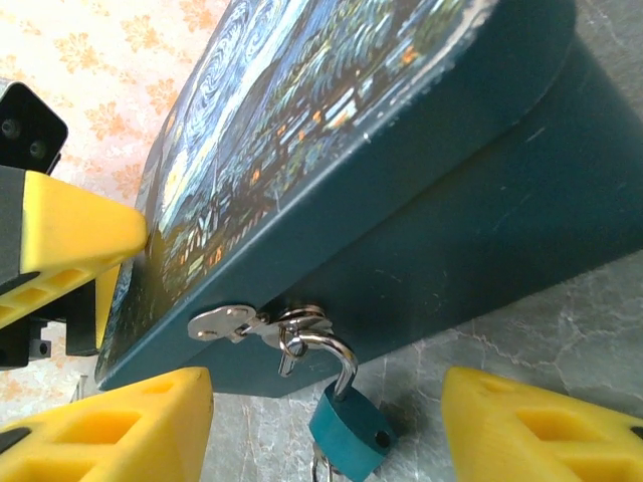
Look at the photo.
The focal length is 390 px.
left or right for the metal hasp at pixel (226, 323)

left

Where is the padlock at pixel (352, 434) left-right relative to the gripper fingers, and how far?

right by 0.7cm

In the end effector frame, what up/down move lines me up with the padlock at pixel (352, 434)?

down by 2.3cm

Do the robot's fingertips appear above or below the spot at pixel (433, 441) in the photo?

above

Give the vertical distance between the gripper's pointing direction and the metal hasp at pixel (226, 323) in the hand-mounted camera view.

up by 1.4cm

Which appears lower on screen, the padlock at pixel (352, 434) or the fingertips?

the padlock at pixel (352, 434)

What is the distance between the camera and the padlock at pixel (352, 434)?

10.8cm

